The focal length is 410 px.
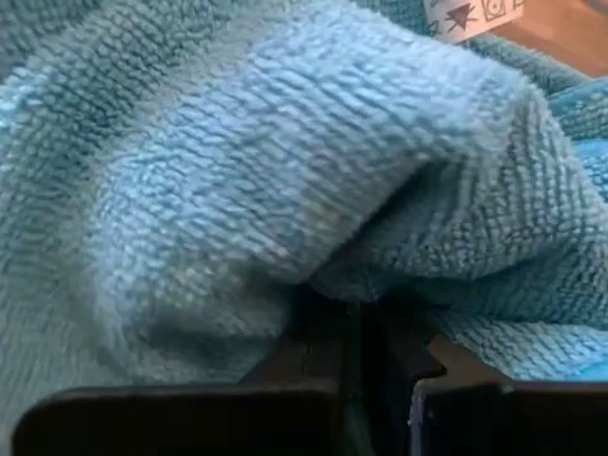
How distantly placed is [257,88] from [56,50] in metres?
0.040

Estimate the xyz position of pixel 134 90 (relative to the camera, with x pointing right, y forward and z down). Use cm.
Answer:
(-3.2, 7.9, -2.6)

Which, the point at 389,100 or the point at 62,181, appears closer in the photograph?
the point at 389,100

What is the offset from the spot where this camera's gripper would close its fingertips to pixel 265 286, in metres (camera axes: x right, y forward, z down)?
(-0.021, -0.033, -0.008)

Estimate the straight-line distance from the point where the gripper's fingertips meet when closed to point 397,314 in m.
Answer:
0.026

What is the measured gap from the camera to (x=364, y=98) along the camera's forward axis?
61 millimetres

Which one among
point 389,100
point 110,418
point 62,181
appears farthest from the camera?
point 62,181

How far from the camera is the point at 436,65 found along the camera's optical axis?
0.062 metres

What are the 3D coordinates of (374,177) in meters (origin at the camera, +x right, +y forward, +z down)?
(0.011, 0.063, -0.008)

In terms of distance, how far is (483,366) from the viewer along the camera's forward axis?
0.062 meters

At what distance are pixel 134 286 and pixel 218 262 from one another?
0.017 m

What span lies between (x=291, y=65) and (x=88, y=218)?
0.160 feet

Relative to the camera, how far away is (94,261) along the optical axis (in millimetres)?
79

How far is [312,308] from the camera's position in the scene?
8.7cm

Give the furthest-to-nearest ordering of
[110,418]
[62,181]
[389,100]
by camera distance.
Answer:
1. [62,181]
2. [389,100]
3. [110,418]

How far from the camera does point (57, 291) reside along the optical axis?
0.084 meters

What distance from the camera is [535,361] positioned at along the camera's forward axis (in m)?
0.073

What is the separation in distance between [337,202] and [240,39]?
1.41 inches

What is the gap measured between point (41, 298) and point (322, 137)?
65 millimetres

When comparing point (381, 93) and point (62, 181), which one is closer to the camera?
point (381, 93)

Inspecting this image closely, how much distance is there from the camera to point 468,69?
0.204 feet

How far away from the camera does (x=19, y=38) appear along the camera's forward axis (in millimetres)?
76

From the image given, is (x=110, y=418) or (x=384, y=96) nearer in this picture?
(x=110, y=418)

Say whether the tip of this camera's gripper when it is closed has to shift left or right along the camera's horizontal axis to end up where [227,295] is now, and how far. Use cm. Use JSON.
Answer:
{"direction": "left", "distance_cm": 2.8}

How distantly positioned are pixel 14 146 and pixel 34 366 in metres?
0.043

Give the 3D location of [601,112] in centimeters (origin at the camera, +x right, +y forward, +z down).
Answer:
(7.0, 9.4, -2.7)

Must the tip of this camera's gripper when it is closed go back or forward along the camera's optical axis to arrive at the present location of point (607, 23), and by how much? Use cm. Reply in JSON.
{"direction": "forward", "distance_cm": 7.9}
